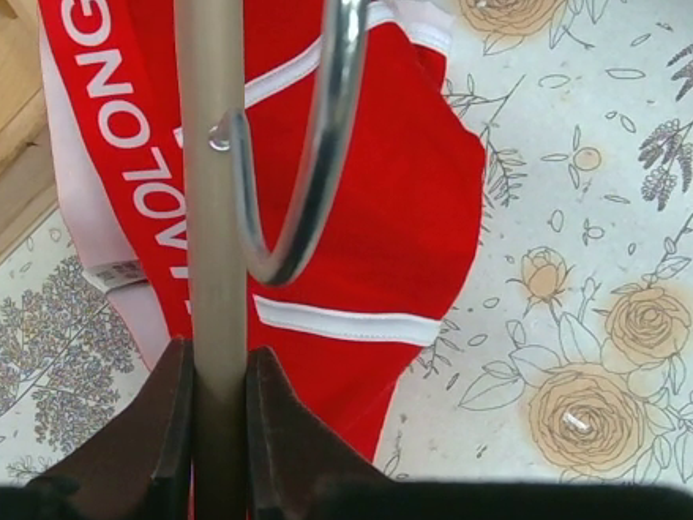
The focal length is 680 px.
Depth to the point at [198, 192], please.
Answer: 113mm
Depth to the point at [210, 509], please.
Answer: 114mm
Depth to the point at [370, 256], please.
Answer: 238mm
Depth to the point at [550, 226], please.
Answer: 278mm
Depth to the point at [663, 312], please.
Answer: 267mm
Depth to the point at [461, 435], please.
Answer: 275mm
